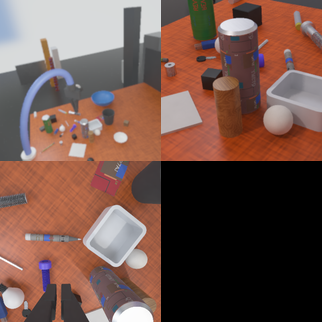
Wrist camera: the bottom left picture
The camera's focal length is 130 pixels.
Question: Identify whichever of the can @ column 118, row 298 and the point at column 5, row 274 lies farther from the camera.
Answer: The point at column 5, row 274

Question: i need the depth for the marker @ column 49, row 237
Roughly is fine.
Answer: 0.25 m

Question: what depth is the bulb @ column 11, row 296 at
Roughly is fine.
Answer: 0.24 m

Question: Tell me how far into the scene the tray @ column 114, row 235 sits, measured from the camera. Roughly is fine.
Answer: 0.29 m

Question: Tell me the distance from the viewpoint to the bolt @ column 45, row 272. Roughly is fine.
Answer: 0.26 m

